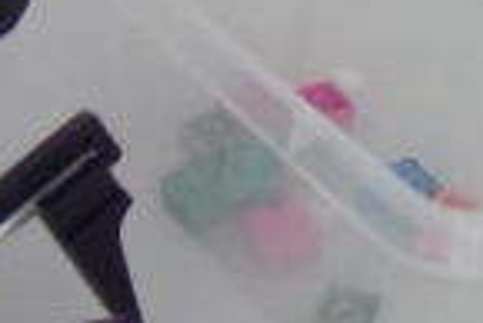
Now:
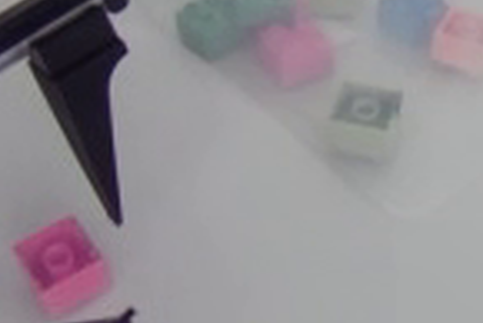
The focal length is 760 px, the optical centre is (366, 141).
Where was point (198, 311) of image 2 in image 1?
out of view
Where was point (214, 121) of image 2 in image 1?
[199, 300]
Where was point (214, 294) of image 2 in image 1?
out of view
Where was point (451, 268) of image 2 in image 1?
out of view
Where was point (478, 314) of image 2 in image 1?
out of view
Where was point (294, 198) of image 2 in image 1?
out of view
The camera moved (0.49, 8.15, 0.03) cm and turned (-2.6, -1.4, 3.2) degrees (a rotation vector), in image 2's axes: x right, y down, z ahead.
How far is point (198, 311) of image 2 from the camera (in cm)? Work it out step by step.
Match in image 1: out of view, so can't triangulate
Depth ≈ 31.0 cm
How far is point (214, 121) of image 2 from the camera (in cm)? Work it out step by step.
Match in image 1: (199, 300)
Lens distortion: too large to triangulate
Depth ≈ 39.4 cm
